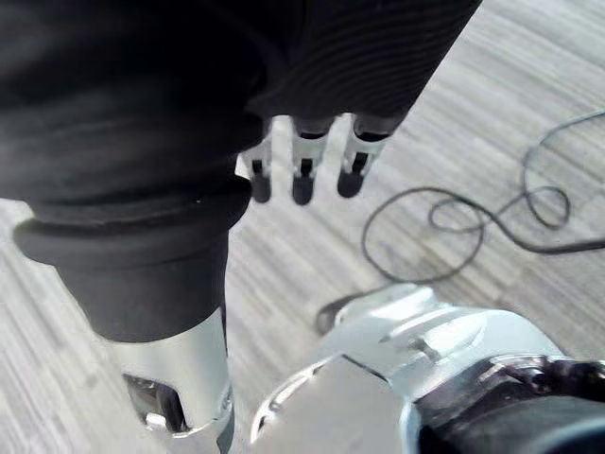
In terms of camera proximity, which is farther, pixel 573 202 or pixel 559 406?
pixel 573 202

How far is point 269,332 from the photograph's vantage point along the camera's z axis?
607 mm

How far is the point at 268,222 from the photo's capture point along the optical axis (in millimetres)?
667

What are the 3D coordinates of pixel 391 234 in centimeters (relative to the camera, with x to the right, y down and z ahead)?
(20.1, -0.9, 59.1)

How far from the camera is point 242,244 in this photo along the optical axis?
67.2 cm

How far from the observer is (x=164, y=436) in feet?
0.32

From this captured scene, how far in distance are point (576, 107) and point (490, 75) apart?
0.17m

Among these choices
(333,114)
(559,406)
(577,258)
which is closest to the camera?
(333,114)

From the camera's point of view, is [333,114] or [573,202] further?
[573,202]

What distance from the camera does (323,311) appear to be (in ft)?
1.94

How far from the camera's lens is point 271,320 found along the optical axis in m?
0.61

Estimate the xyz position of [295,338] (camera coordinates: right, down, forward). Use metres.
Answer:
(0.002, 0.206, 0.592)

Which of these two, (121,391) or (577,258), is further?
(121,391)

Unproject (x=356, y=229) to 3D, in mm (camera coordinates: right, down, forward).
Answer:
(134, -20, 612)

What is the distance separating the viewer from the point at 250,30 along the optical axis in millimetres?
38

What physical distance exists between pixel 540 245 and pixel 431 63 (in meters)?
0.62

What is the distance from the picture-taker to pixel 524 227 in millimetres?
531

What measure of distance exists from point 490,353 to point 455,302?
0.38m

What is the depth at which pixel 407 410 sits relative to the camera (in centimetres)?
14.8

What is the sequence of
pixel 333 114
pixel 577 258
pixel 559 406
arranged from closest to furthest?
pixel 333 114
pixel 559 406
pixel 577 258

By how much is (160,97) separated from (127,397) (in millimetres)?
798

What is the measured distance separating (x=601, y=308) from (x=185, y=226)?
2.282ft

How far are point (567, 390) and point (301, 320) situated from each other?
0.49 m
